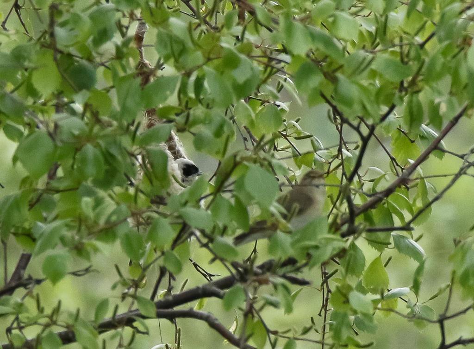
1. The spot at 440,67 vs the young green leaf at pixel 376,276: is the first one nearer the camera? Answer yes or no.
Yes.
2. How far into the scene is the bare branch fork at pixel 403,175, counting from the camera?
96.0 cm.
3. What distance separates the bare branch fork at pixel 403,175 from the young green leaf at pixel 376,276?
13.7 cm.
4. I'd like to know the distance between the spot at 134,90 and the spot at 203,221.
12.4 cm.
